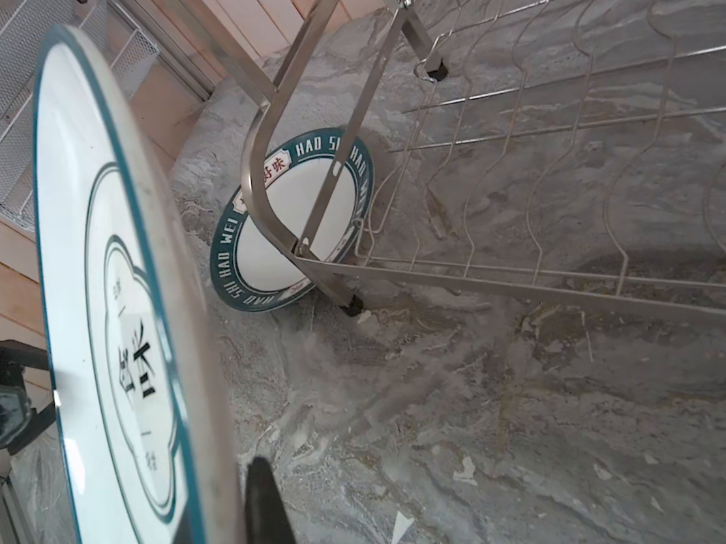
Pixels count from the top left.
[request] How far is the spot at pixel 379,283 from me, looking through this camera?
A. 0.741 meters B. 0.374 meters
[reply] B. 0.374 meters
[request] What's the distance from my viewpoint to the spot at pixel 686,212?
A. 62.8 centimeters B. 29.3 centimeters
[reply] B. 29.3 centimeters
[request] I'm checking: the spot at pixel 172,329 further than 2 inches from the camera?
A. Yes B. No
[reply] A. Yes
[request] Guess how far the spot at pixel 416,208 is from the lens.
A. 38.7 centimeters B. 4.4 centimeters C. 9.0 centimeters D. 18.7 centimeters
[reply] A. 38.7 centimeters
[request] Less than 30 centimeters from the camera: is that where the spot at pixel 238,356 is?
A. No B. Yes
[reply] A. No
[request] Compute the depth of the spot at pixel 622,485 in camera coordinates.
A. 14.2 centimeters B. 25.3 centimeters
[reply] B. 25.3 centimeters
